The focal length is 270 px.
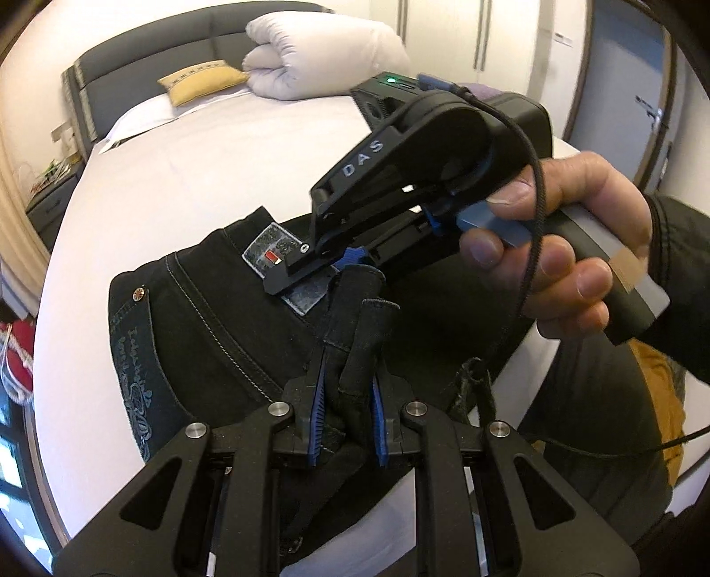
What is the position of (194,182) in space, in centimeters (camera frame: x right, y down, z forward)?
(-31.2, -22.0, 47.2)

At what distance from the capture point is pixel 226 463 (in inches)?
2.61

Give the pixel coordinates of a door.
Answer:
[621,67]

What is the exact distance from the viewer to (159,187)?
0.473m

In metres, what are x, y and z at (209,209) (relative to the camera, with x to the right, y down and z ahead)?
(-0.227, -0.133, 0.403)

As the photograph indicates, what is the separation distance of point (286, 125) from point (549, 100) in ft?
8.751

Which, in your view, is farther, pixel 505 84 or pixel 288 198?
pixel 505 84

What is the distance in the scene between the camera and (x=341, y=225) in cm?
15.4

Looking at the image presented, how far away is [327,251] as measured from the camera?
17.1 cm

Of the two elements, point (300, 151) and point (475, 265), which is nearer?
point (475, 265)

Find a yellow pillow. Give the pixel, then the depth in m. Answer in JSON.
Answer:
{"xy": [200, 82], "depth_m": 0.964}

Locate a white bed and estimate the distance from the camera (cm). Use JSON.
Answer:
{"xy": [200, 169], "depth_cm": 51.1}

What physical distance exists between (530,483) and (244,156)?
66.4cm

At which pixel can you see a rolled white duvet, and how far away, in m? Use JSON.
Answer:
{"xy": [320, 58], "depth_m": 0.789}

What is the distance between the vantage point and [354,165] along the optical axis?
123 mm

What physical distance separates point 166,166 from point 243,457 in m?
0.742

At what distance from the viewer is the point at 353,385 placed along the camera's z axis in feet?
0.336

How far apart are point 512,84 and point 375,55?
6.220 feet

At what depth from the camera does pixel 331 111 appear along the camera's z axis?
79.9 cm

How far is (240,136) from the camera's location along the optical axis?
0.639 meters

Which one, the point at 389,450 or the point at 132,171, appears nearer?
the point at 389,450
